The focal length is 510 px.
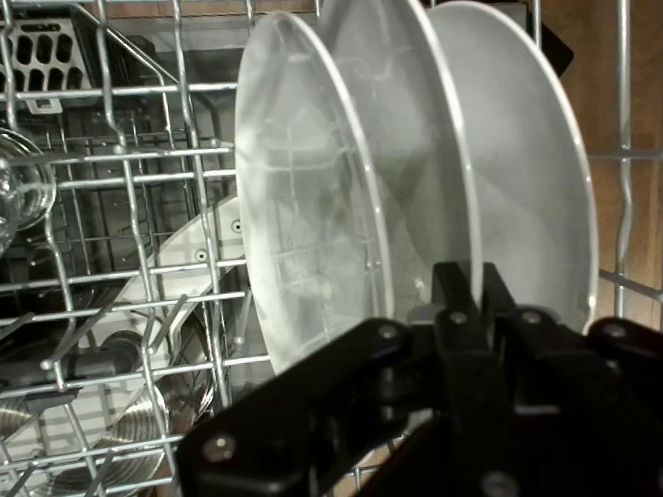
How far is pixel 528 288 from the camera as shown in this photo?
0.602 ft

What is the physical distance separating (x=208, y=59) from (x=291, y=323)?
48.2 centimetres

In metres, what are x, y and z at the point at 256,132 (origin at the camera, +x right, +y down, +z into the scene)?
(-0.040, -0.063, 0.279)

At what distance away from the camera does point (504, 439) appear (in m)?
0.07

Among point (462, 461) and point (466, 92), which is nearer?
point (462, 461)

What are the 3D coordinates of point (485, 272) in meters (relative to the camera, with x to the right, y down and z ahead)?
(0.049, 0.008, 0.156)

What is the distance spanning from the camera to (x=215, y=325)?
32.6 centimetres

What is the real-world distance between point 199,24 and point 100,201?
274mm

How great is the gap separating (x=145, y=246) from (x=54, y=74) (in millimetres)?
262

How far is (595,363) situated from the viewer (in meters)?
0.10

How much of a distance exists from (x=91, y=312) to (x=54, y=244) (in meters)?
0.05

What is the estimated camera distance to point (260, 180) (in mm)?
294

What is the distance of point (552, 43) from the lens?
0.81 meters

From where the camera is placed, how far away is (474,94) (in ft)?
0.62

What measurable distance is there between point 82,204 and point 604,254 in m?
0.92

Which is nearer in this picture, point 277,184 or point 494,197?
point 494,197

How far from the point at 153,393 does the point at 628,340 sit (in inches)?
10.87

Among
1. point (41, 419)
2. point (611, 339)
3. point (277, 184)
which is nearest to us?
point (611, 339)

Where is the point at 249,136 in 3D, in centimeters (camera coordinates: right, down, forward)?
(-4.5, -6.2, 28.6)

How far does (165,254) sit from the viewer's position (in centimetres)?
35.3

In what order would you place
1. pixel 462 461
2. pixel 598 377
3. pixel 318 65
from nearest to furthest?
pixel 462 461
pixel 598 377
pixel 318 65

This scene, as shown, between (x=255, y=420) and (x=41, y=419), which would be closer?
(x=255, y=420)

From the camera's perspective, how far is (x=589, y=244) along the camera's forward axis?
15.6cm
